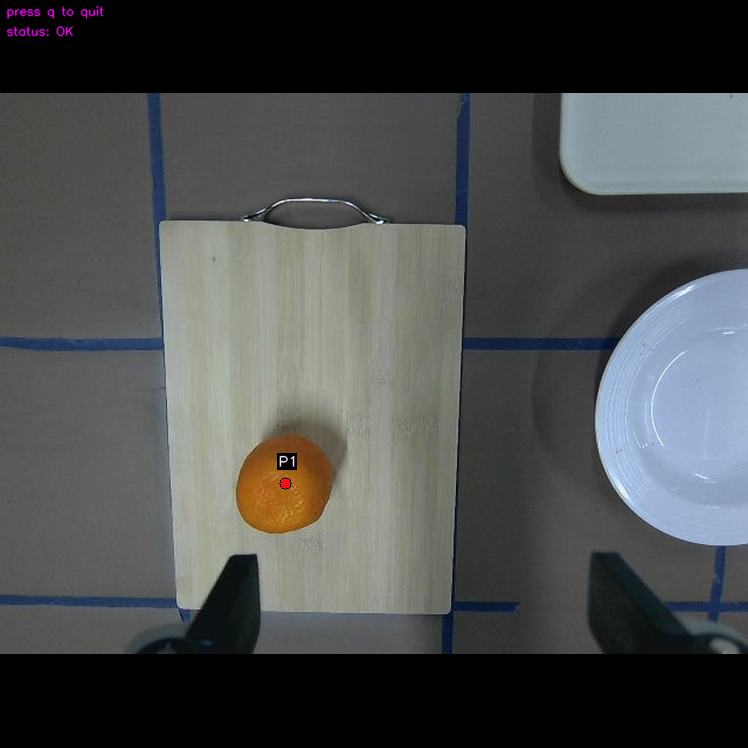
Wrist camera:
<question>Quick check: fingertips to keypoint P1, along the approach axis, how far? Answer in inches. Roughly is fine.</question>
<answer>9 inches</answer>
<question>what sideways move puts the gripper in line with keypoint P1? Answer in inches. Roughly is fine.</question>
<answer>left by 3 inches</answer>
